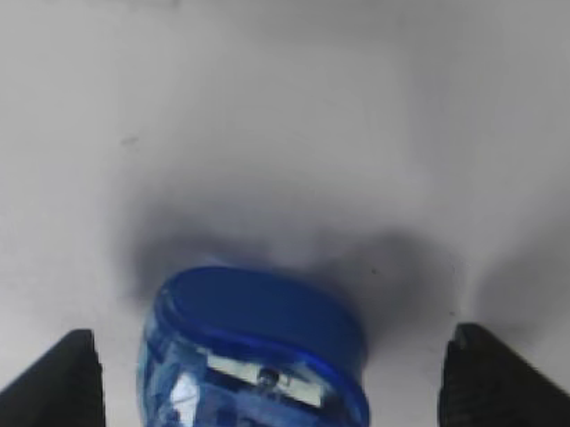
**What's the camera's distance to the blue pencil sharpener seen at (250, 377)?**
11.2 centimetres.

**Measure the sideways offset of the blue pencil sharpener seen at (250, 377) from the jaws.**
0.3 centimetres left, approximately.

